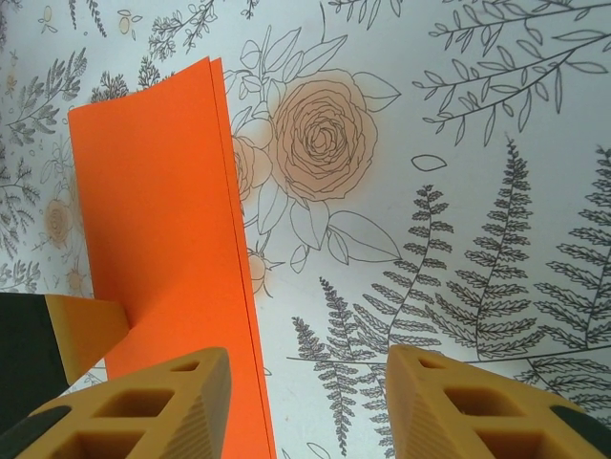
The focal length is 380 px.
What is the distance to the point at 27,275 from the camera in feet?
0.85

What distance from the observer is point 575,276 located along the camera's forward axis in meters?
0.09

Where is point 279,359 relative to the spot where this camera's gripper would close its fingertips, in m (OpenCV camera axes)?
(-0.011, 0.014, 0.046)

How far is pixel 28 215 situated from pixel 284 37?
223 mm

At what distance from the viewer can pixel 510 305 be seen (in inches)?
3.73

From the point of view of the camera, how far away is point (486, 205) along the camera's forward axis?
9.5 centimetres

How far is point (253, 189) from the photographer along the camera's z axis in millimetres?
137

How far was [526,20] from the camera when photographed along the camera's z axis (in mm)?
86

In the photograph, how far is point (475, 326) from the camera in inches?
3.92

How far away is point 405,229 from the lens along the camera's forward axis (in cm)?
10.8

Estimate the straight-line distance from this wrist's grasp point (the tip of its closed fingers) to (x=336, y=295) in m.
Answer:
0.03

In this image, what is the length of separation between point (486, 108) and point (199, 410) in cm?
9.4

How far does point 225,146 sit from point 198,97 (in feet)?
0.08

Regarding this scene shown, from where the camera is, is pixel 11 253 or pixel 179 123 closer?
pixel 179 123

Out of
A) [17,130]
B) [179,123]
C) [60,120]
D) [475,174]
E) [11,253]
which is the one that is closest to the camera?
[475,174]

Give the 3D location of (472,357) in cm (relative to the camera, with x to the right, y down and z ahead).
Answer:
(4.5, 3.5, 10.1)

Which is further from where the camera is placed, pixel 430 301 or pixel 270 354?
pixel 270 354

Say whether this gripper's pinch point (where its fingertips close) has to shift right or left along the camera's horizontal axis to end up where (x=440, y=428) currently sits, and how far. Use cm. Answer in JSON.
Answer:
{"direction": "right", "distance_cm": 2.1}

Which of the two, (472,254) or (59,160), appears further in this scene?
(59,160)

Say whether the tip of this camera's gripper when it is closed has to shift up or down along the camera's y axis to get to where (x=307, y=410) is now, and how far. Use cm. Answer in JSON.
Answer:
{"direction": "down", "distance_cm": 3.1}

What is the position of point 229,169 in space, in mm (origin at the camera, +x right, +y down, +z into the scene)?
(-29, -22, 142)

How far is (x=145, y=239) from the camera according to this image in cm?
17.4

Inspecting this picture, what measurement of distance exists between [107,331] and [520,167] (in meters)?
0.17

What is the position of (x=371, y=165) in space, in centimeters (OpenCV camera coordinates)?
(1.9, -1.9, 11.1)

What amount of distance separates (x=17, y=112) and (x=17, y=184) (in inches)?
1.84

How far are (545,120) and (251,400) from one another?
5.38 inches

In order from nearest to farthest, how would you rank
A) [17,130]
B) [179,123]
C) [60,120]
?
1. [179,123]
2. [60,120]
3. [17,130]
